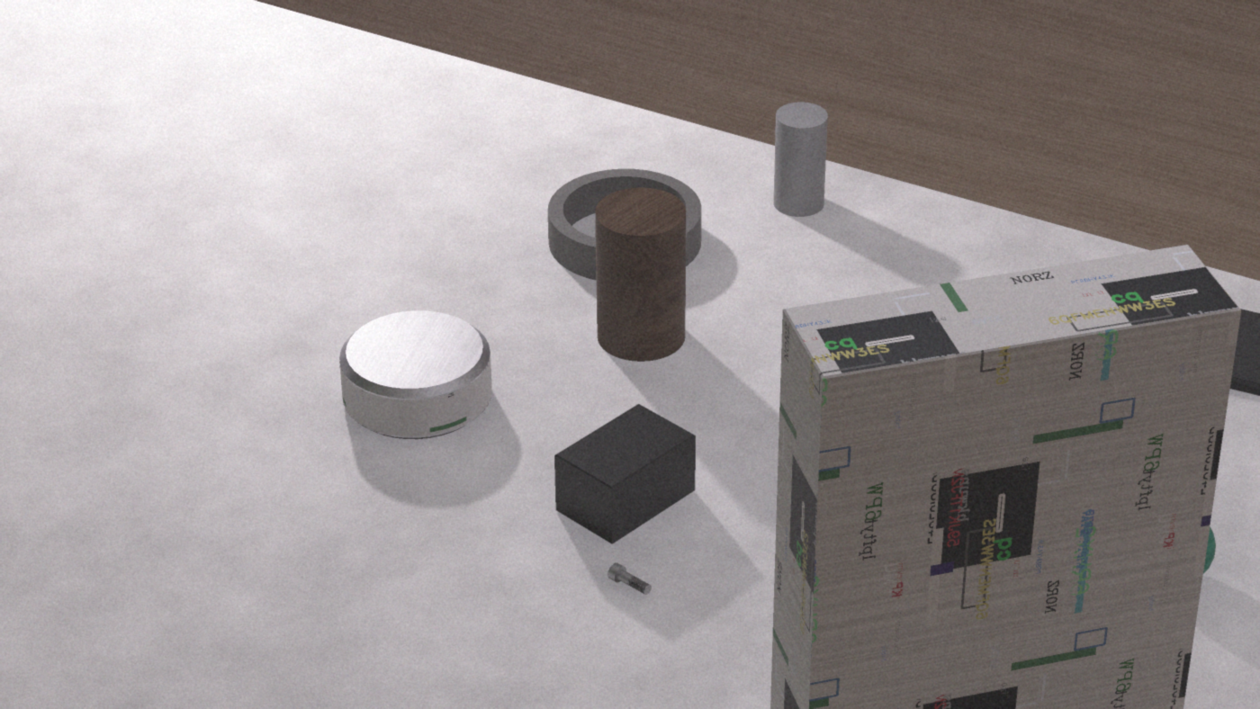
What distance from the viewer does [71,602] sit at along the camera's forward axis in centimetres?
143.3

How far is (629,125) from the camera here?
1.832m

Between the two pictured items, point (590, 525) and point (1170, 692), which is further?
point (590, 525)

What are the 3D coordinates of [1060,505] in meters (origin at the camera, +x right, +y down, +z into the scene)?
(0.184, 0.064, 1.182)

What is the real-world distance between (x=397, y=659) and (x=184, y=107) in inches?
23.19

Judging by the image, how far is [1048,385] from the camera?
1142 millimetres

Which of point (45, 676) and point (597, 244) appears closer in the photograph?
point (45, 676)

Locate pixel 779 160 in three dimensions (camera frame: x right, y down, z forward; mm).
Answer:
(93, -121, 1722)

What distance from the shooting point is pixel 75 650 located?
1.402 m

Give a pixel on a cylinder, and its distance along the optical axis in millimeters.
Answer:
[641,273], 1573 millimeters

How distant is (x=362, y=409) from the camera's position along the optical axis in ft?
5.065

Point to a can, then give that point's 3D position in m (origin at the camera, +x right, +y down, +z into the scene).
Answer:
[416, 374], at (-0.119, 0.011, 1.538)

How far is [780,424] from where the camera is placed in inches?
46.50

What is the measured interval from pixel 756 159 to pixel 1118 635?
2.062 ft

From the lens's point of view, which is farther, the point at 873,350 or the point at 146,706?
the point at 146,706

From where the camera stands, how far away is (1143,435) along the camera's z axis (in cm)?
117.2

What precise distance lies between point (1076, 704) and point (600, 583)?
0.956 ft

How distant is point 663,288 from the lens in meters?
1.583

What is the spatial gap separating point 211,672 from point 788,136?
0.532m
